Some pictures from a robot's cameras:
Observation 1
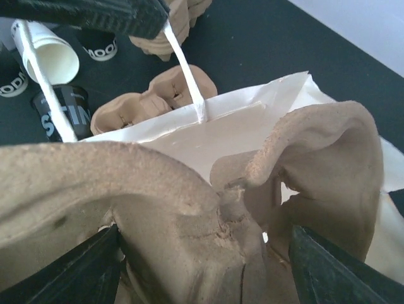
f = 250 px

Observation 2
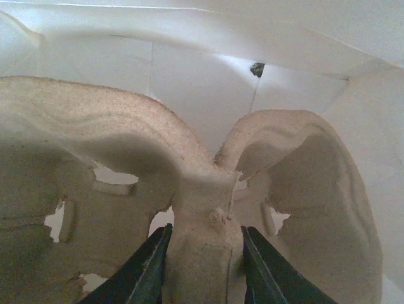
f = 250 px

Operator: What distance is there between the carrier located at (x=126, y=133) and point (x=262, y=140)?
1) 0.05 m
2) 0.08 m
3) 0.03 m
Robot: 1
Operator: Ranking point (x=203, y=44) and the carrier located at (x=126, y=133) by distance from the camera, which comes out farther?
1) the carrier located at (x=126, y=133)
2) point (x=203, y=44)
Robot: 2
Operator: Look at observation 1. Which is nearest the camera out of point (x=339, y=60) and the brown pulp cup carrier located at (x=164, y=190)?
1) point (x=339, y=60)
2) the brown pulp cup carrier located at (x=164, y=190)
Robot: 2
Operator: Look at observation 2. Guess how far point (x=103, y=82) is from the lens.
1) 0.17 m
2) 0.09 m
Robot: 1
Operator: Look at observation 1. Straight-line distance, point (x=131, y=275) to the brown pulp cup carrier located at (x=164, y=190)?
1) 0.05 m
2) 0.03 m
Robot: 1
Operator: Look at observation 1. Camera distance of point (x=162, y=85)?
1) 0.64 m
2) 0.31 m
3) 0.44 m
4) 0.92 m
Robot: 3
